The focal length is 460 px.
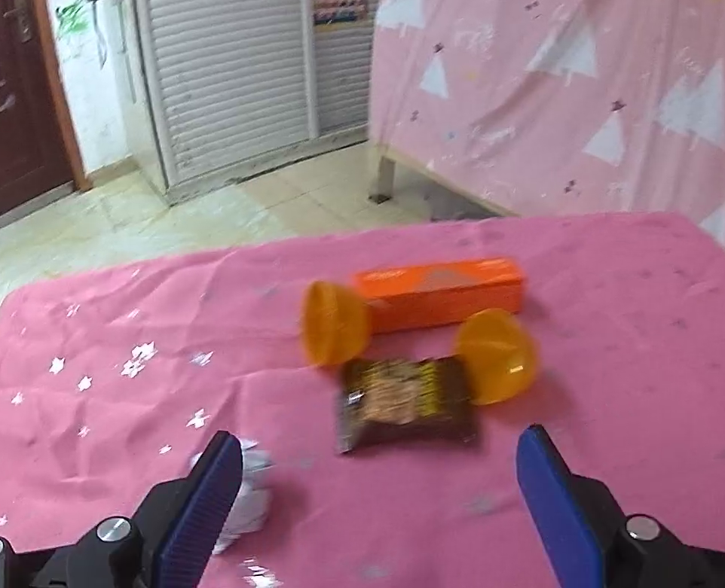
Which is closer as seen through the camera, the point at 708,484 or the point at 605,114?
the point at 708,484

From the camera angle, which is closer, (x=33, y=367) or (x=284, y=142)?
(x=33, y=367)

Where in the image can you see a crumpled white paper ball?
(250, 493)

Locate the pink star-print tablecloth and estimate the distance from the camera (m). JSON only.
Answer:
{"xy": [146, 379], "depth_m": 0.219}

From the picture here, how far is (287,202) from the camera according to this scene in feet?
6.106

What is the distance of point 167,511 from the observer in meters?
0.078

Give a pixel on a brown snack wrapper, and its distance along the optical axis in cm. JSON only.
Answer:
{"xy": [408, 403], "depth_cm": 19.2}

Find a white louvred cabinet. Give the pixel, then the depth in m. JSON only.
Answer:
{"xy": [230, 4], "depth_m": 1.537}

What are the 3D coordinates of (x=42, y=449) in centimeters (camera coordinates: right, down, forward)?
(-16.1, 7.5, 18.1)

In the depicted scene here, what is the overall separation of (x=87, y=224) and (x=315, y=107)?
1.183 m

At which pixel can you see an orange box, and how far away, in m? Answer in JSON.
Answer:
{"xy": [440, 291], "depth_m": 0.234}

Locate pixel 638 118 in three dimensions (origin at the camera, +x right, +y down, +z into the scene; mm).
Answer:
(682, -450, 949)

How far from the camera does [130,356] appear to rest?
0.755 feet

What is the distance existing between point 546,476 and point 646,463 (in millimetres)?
130

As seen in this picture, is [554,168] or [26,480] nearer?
[26,480]

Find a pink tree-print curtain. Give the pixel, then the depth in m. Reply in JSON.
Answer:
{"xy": [674, 56], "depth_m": 0.822}

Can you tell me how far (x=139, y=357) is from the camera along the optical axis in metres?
0.230

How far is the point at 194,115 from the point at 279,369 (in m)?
1.818

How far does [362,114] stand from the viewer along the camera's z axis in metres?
2.286

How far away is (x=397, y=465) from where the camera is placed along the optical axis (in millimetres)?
184

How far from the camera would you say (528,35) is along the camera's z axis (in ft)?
3.546

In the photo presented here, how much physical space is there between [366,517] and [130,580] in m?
0.119

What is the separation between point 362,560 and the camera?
5.98 inches
